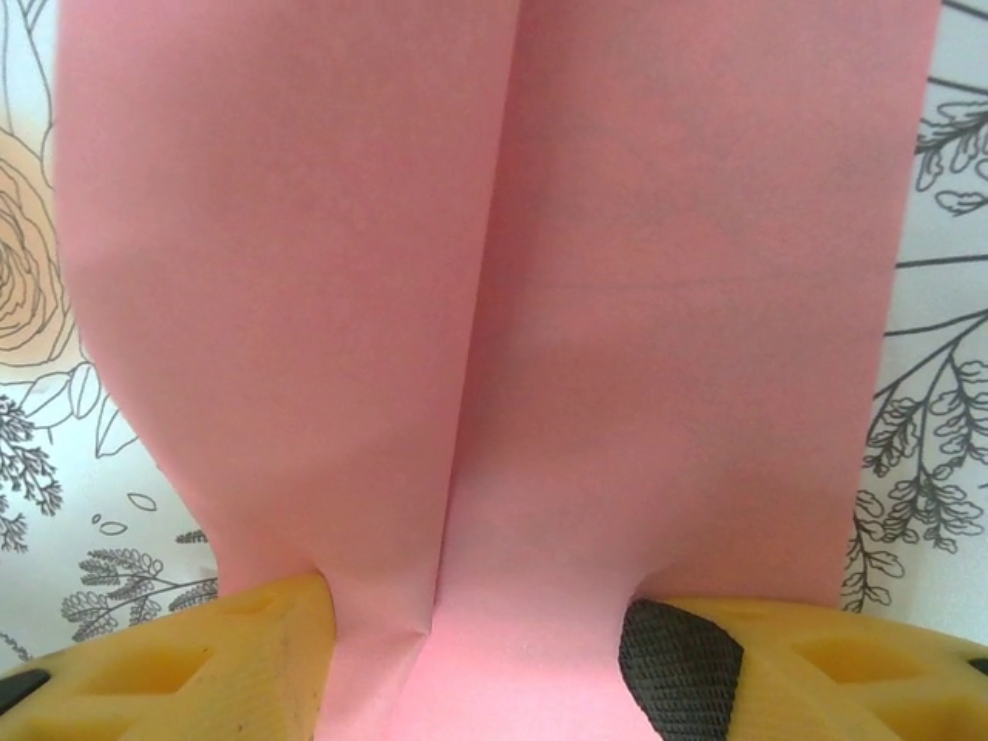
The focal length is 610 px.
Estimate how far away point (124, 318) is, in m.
0.09
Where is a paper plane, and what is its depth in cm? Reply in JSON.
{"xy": [494, 309], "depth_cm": 7.5}
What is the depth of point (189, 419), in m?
0.09
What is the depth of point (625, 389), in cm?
7.5
